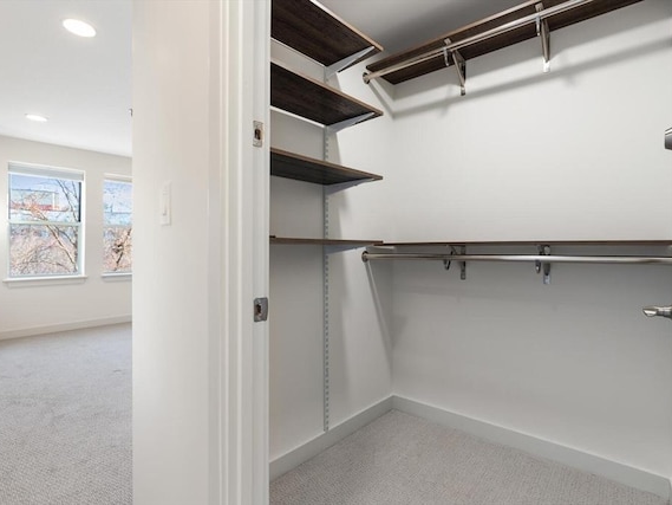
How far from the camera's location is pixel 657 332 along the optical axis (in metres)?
1.66

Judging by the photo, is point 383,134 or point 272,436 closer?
point 272,436

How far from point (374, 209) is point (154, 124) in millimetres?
1391

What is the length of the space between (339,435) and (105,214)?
15.5 ft

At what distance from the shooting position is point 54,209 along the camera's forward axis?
15.4ft

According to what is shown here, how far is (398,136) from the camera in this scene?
7.98ft

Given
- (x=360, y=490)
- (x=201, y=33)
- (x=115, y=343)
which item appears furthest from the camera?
(x=115, y=343)

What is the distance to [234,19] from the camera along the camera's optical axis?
35.3 inches

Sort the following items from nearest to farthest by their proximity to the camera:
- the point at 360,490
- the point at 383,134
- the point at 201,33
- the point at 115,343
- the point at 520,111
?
the point at 201,33 → the point at 360,490 → the point at 520,111 → the point at 383,134 → the point at 115,343

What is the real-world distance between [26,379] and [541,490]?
3.72 metres

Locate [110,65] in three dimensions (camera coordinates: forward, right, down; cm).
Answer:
(258, -160, -132)

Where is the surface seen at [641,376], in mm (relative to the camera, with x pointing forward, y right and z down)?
(1696, 1348, 547)

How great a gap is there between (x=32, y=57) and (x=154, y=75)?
2.02 meters

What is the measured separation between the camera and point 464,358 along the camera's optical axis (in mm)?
2197

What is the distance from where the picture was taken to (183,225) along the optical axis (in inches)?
40.7

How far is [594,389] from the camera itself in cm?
180

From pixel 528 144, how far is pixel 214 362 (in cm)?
185

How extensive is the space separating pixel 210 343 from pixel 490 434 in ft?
6.02

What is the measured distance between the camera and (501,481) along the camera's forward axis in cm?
173

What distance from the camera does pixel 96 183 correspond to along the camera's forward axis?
4965 mm

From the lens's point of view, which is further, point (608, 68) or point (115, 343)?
point (115, 343)

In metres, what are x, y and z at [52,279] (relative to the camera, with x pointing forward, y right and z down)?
(4.61, -3.60, 0.34)

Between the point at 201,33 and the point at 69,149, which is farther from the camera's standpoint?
the point at 69,149
